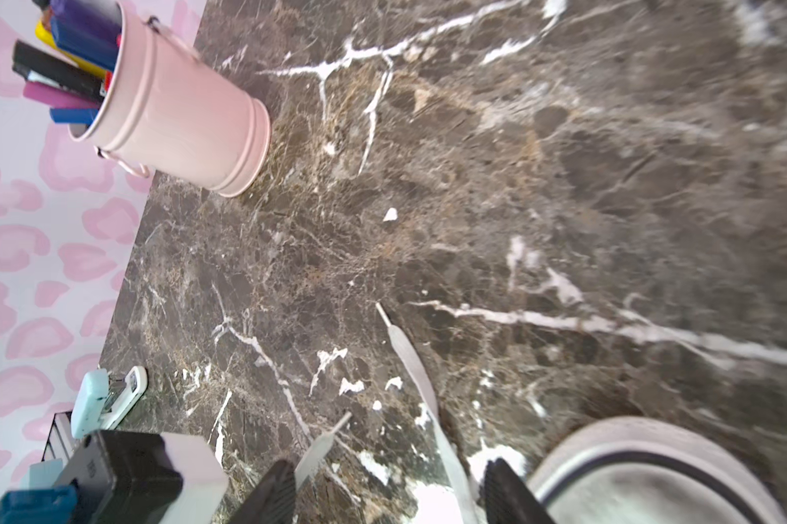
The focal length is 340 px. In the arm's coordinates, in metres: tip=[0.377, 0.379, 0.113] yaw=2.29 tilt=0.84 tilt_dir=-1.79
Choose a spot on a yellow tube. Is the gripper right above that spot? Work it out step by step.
Yellow tube: at (42, 31)
Spot straight below the gripper: (489, 420)
Gap right in the picture: about -0.223 m
Gap up in the picture: about 0.218 m
Picture right, in the arm's axes = (cos(yaw), sin(yaw)) = (cos(2.29), sin(2.29)) = (-0.659, 0.752)
Picture up, in the arm's axes = (-sin(yaw), cos(yaw)) = (-0.752, -0.659)
Move = gap right * picture right + gap up * picture up = -0.223 * (-0.659, 0.752) + 0.218 * (-0.752, -0.659) = (-0.017, -0.311) m
Goal = tip + move = (0.377, 0.379) + (-0.017, -0.311) = (0.360, 0.068) m
Length of the move = sqrt((-0.017)^2 + (-0.311)^2) = 0.311 m
Lined up (within 0.02 m)? 0.311 >= 0.02, so no
